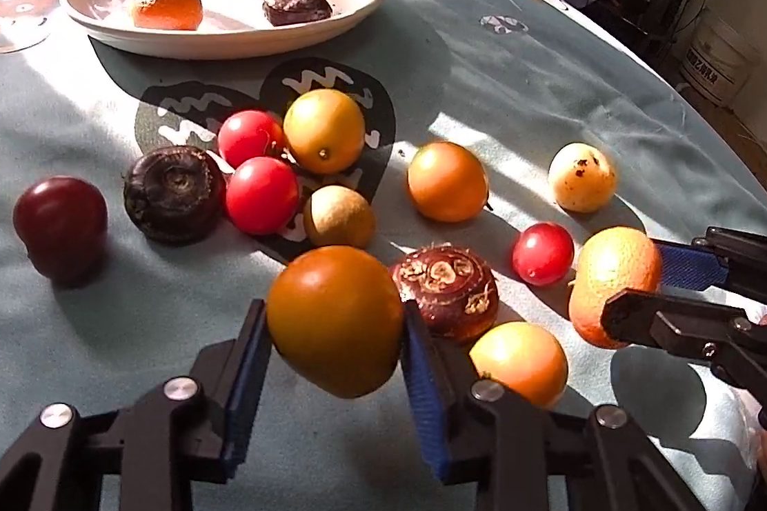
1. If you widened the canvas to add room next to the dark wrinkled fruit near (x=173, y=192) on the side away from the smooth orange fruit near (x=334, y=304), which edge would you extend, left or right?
left
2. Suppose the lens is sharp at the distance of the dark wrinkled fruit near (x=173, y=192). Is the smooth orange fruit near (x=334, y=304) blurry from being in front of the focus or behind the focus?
in front of the focus
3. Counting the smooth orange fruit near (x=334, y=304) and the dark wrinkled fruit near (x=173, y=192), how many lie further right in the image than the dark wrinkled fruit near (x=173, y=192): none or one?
one
